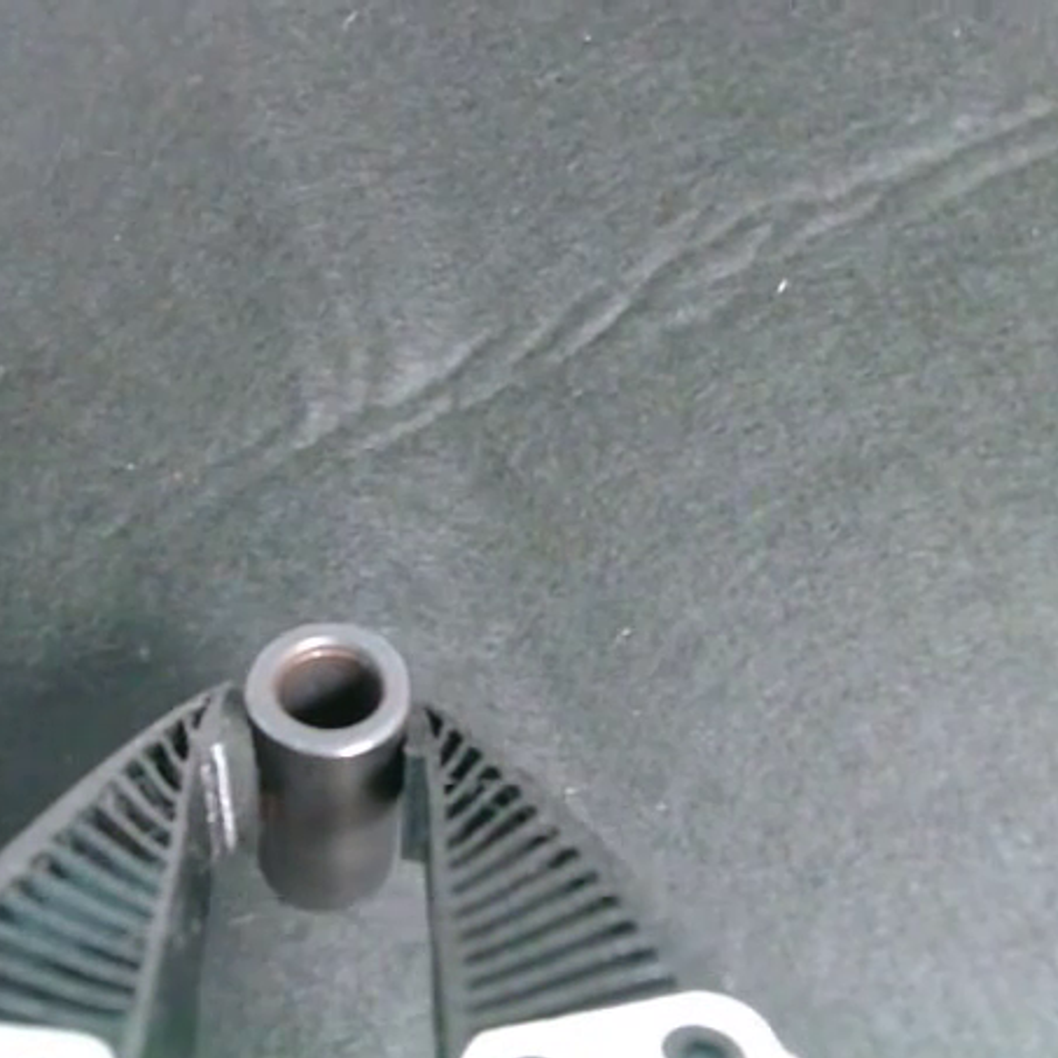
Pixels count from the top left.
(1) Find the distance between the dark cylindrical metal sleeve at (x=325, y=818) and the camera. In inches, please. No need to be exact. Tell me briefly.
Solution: The distance from the camera to the dark cylindrical metal sleeve at (x=325, y=818) is 5 in.
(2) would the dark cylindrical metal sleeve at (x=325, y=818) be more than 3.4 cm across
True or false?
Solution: False
